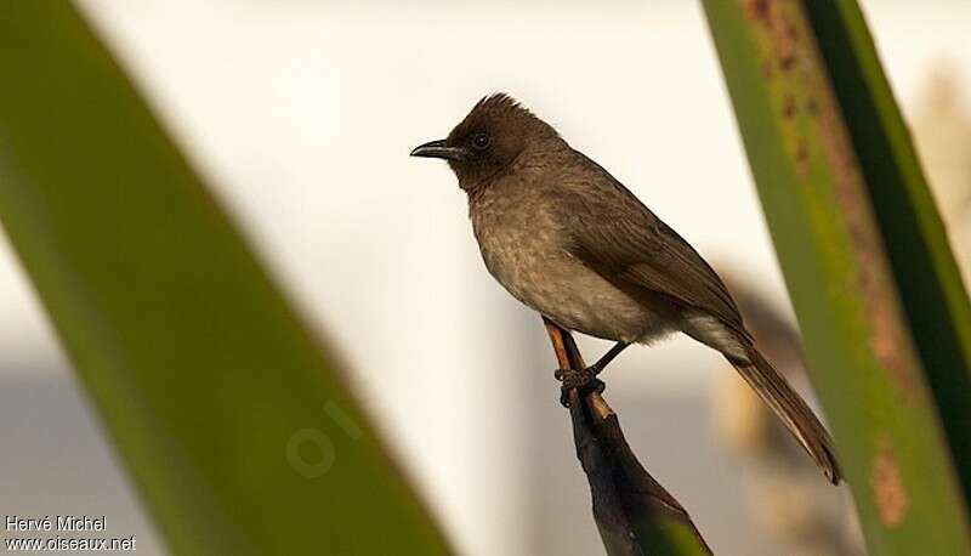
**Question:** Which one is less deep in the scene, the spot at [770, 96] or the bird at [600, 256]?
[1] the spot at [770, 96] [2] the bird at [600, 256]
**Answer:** [1] the spot at [770, 96]

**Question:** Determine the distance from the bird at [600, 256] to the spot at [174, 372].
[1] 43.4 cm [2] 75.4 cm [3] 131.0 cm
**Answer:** [1] 43.4 cm

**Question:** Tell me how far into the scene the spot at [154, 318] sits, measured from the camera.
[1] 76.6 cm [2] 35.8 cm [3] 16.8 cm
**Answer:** [2] 35.8 cm

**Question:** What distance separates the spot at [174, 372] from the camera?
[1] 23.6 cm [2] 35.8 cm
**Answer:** [2] 35.8 cm

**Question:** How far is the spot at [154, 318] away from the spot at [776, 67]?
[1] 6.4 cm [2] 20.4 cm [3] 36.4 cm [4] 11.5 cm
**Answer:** [4] 11.5 cm

